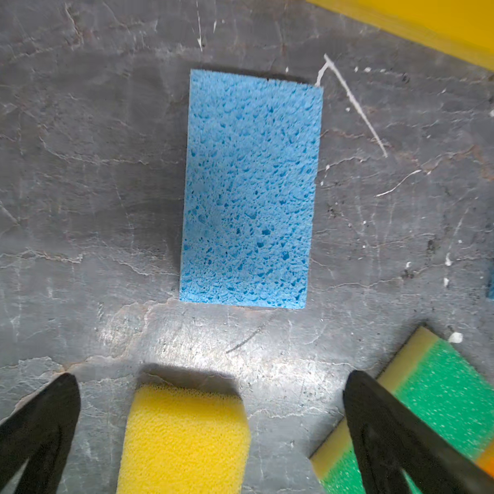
Operator: The yellow sponge at <187, 429> within 12 cm of the fingers' ends?
Robot: yep
Operator: The blue sponge at <253, 143> within 7.4 cm of the fingers' ends?
Robot: nope
